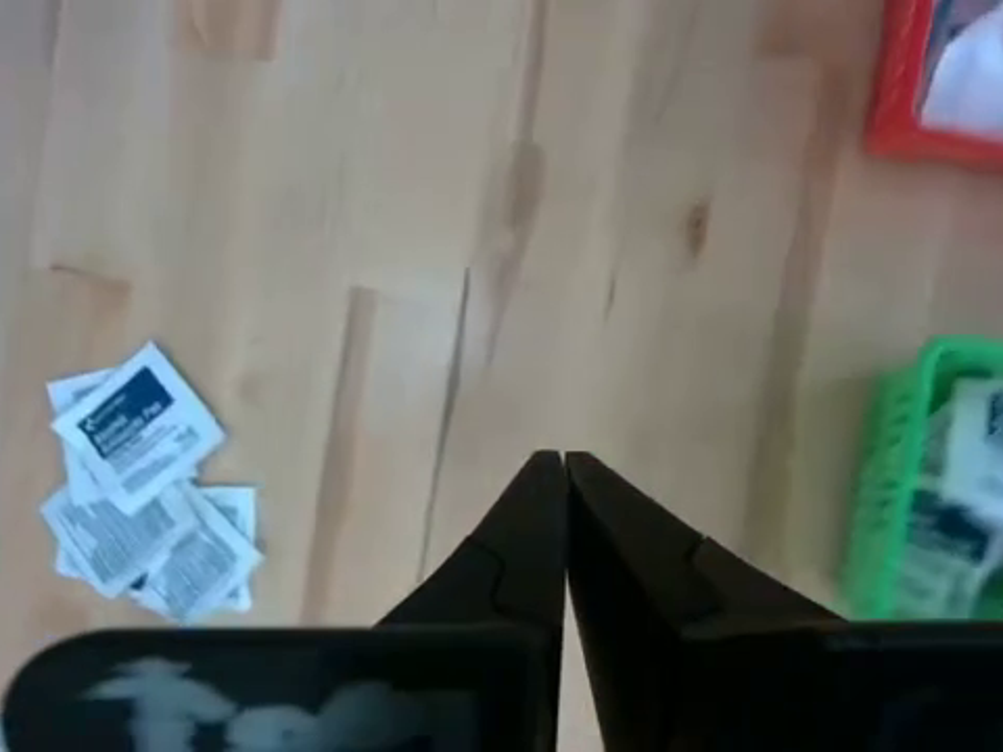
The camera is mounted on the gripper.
After a vertical flip (top swapped with bottom), which half of the image would the white printed packet at (x=143, y=431) be in, right or left?
[A] right
[B] left
B
For a person standing where the camera is and facing the same way, which hand, left or right, is farther from the white printed packet at (x=143, y=431)?
[A] right
[B] left
A
Which way does the green basket at (x=914, y=389) travel if it's shoved outward, away from the photo's middle, right or left?
[A] right
[B] left
A
